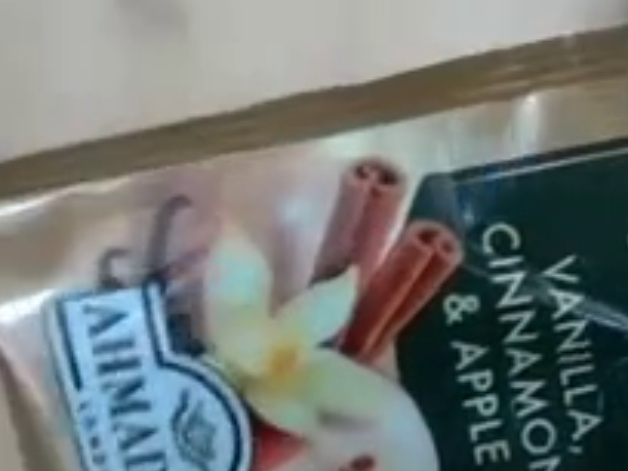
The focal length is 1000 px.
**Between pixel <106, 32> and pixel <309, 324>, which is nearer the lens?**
pixel <309, 324>

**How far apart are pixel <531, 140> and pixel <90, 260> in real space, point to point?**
4.6 centimetres

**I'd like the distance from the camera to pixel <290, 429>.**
10.6 centimetres

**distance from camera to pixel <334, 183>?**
10.5 centimetres

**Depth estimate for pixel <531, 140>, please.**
10.3 centimetres

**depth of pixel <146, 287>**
10.7 centimetres

